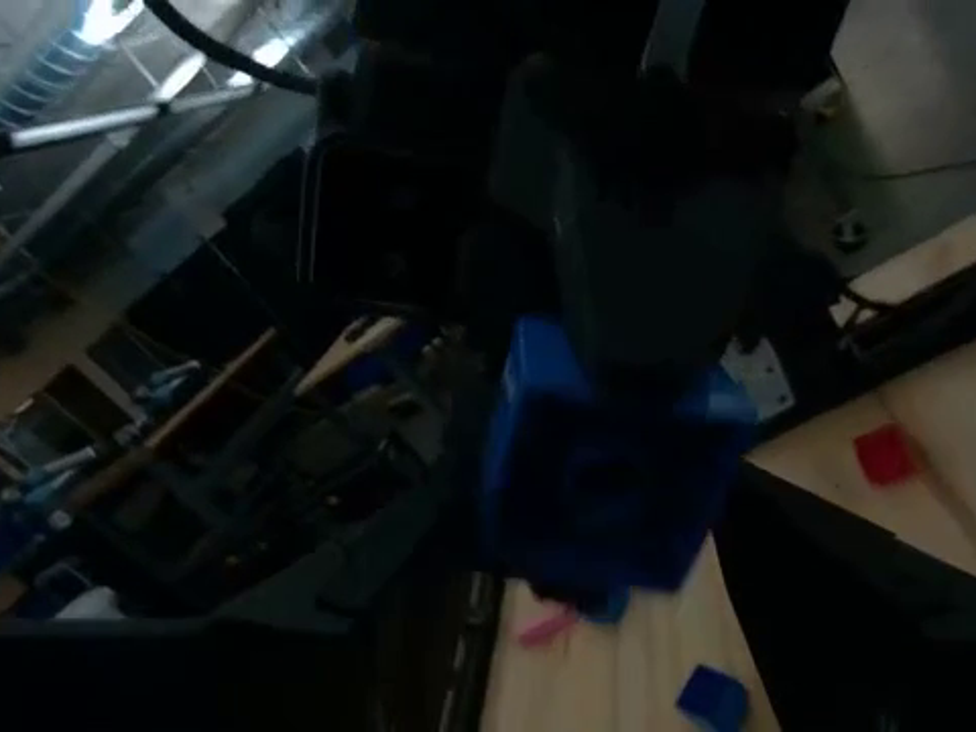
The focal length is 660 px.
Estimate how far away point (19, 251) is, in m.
4.494
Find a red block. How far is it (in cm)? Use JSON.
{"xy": [883, 456], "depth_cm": 46.4}
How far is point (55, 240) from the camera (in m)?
4.523
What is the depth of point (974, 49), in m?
3.125
